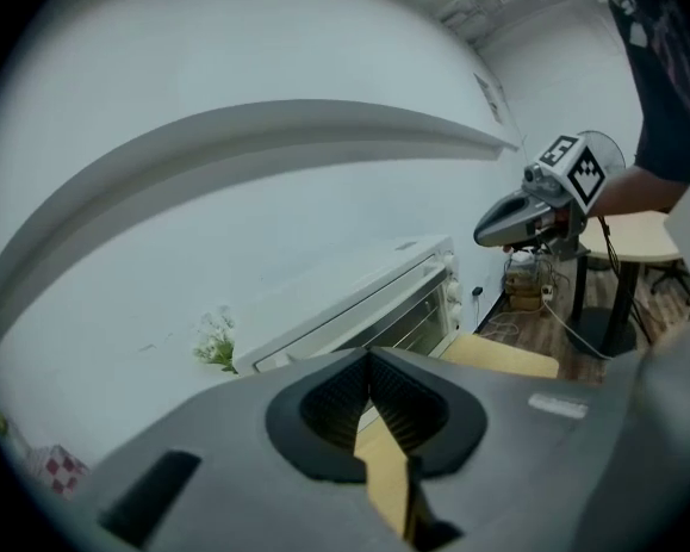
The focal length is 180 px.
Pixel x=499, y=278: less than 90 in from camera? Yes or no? yes
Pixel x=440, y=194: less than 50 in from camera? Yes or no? yes
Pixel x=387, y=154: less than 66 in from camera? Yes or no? yes
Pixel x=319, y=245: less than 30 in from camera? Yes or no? yes
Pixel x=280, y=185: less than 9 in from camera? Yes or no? no
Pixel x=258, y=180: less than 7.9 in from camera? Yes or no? no
